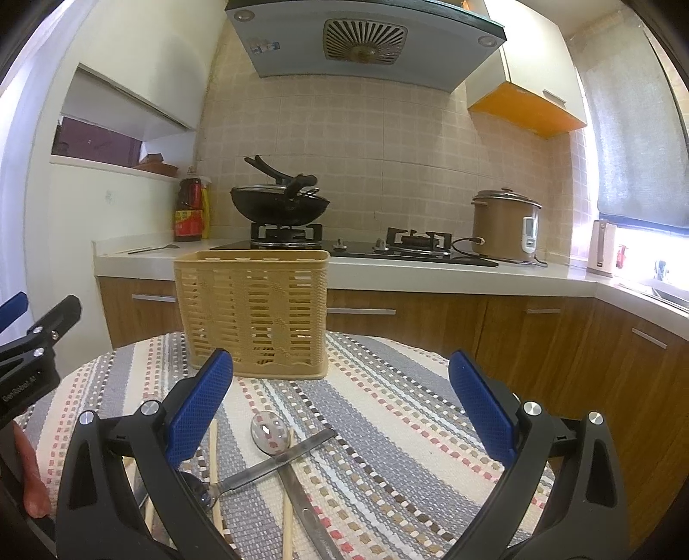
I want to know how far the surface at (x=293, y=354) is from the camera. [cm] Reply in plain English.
Around 29.5 centimeters.
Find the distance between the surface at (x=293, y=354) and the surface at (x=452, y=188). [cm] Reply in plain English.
Around 104.3 centimeters, point to point.
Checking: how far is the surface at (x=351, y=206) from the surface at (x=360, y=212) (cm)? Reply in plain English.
approx 4.5 centimeters
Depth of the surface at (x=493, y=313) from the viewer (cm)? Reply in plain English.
Depth: 54.8 centimeters.
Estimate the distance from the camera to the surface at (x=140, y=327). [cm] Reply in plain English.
It's roughly 51.9 centimeters from the lens.
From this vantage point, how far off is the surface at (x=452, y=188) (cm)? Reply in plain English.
Maybe 104.6 centimeters.
